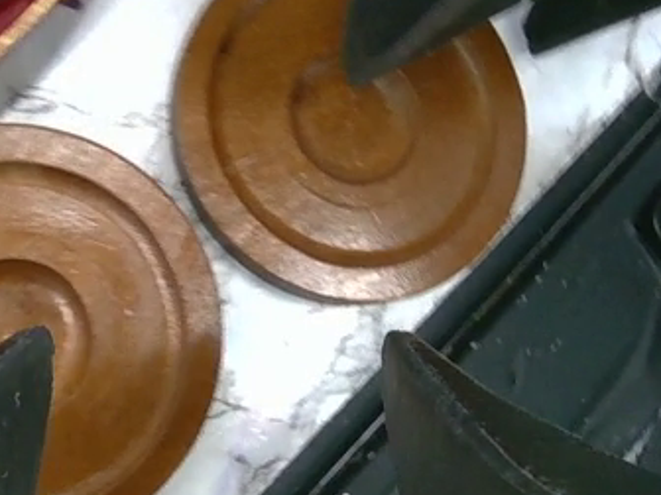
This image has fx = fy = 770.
Seen from the camera, pixel (x=437, y=116) lies further off than pixel (x=219, y=309) by about 3 cm.
From where the picture was taken, pixel (x=93, y=38) is about 21 cm away.
Checking pixel (x=77, y=482) against pixel (x=305, y=384), the one with less depth is pixel (x=77, y=482).
The estimated depth of pixel (x=368, y=452) from the camera is 23 cm.
